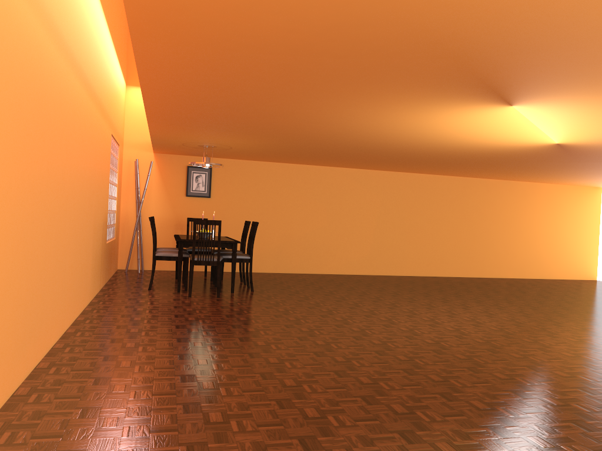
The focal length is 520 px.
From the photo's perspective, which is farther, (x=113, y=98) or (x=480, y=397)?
(x=113, y=98)

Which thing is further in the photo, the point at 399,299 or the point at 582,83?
the point at 399,299

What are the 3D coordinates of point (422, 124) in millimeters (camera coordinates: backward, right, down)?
(-4468, 1040, -864)

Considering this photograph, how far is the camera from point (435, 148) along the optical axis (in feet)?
18.9

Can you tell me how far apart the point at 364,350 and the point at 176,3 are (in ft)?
7.84

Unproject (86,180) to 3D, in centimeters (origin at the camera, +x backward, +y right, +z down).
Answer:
(-419, -173, -36)

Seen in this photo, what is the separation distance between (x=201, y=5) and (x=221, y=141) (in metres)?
3.93

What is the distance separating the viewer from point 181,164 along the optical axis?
25.3 ft

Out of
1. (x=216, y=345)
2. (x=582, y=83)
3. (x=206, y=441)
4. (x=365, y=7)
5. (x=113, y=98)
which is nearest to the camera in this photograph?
(x=206, y=441)

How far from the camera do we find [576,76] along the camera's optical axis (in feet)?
9.44

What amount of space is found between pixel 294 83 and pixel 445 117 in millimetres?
1422

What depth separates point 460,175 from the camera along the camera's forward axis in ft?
28.6

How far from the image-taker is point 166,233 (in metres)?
7.68

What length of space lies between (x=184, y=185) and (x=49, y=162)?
490cm

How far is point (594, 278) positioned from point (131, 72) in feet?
28.7

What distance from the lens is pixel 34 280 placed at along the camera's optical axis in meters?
2.66

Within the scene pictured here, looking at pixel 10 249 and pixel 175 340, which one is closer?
pixel 10 249

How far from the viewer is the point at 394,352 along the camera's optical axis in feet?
11.3

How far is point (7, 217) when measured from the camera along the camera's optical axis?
7.04 ft

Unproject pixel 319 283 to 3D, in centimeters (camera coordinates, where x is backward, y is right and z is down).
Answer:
(-699, 25, 78)

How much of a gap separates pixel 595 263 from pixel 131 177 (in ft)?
27.2

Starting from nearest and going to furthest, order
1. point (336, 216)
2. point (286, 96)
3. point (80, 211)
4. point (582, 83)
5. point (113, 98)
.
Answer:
point (582, 83) < point (286, 96) < point (80, 211) < point (113, 98) < point (336, 216)

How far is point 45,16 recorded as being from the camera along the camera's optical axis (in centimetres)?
263
